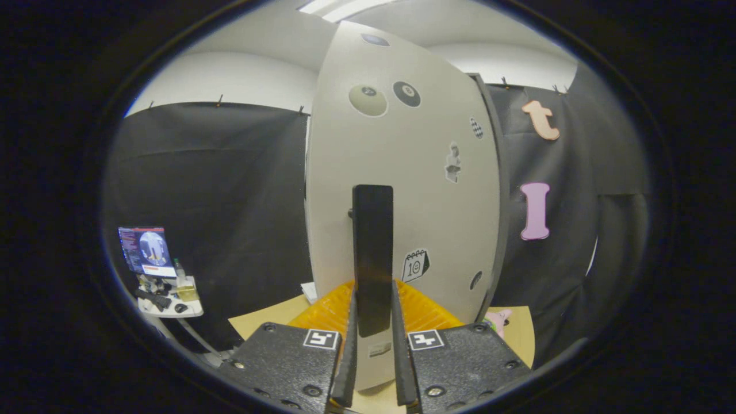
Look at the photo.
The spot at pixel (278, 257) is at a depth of 1098 millimeters.
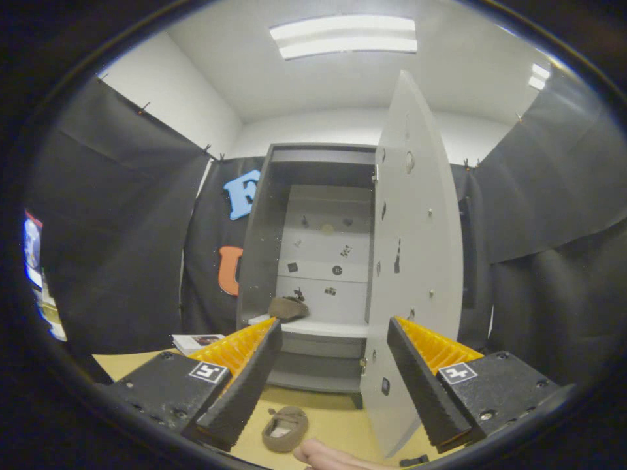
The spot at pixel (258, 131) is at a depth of 2130 millimeters.
